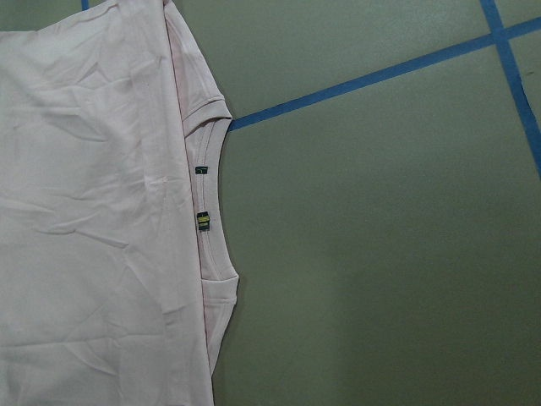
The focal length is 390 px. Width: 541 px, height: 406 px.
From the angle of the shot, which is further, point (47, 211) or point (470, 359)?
point (47, 211)

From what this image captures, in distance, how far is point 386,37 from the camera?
13.55 inches

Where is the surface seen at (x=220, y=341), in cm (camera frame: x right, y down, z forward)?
(-4.6, 12.5, 35.0)

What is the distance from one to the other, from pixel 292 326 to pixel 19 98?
0.428 meters

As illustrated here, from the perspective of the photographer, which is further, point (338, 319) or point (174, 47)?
point (174, 47)

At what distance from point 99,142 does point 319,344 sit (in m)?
0.311

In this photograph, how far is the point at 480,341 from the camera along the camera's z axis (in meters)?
0.289

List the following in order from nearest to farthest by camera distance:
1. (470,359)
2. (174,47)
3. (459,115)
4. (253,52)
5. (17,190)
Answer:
(470,359)
(459,115)
(253,52)
(174,47)
(17,190)

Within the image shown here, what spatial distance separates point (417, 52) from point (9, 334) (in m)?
0.503

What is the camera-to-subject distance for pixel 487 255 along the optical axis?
0.296 meters

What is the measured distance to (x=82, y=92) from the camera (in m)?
0.446

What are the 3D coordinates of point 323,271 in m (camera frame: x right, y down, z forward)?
(0.044, 0.060, 0.333)

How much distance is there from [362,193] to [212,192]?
14.0 centimetres

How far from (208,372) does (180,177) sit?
18.3 cm

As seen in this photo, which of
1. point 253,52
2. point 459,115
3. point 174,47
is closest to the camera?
point 459,115

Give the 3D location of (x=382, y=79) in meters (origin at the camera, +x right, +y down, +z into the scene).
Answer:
(0.097, -0.107, 0.340)

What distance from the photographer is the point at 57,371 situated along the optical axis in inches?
15.77

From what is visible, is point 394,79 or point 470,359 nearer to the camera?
point 470,359

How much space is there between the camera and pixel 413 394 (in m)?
0.297

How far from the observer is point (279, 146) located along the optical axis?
14.21 inches

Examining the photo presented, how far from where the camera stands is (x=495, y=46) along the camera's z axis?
31.5 cm

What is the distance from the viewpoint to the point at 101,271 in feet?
1.314

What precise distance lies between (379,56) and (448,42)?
56 millimetres
